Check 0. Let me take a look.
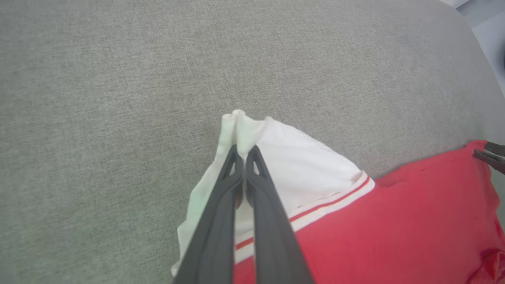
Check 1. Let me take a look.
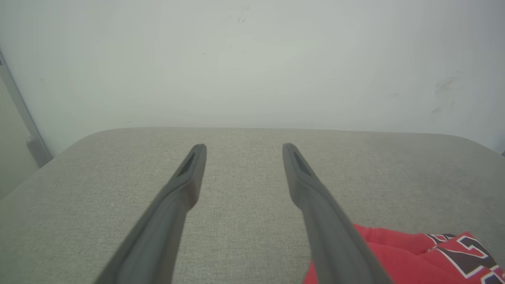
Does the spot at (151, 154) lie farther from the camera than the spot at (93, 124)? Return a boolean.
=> False
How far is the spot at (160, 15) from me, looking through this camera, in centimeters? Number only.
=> 51.9
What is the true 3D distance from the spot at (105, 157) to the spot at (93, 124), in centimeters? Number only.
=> 40.3
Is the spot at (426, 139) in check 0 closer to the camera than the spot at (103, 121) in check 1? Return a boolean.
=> True
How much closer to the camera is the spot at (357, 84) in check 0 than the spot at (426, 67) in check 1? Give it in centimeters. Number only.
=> 39.8
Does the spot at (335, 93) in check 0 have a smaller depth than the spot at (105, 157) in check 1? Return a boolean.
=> True
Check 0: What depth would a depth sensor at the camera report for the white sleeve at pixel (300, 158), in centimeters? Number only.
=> 14.4
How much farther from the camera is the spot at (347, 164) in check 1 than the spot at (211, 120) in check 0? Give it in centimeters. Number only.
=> 21.0
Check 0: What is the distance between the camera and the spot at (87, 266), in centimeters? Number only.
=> 11.6
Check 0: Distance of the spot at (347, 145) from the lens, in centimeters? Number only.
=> 19.8
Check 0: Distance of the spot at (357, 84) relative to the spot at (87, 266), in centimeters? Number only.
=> 29.1
